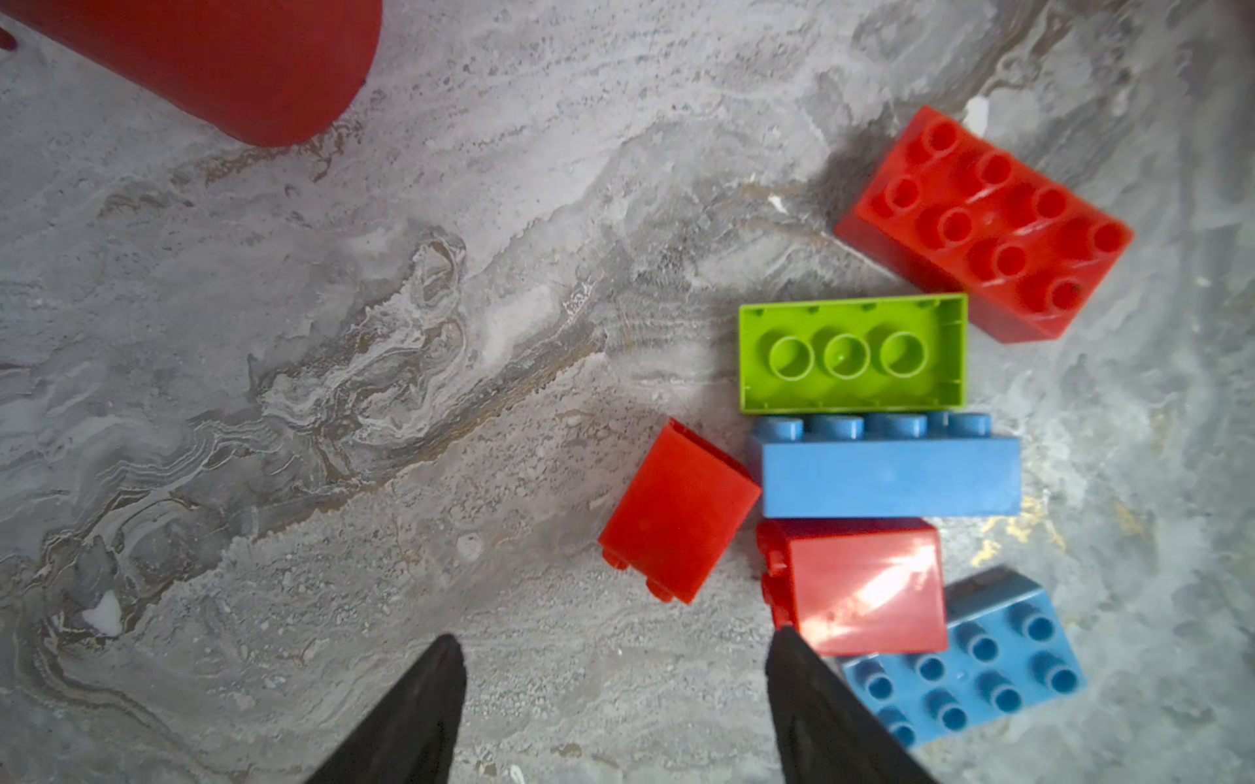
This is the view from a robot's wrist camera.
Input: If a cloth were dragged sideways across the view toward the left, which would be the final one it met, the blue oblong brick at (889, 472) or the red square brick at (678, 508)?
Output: The red square brick.
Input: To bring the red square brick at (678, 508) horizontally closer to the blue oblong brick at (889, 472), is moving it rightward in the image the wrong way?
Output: No.
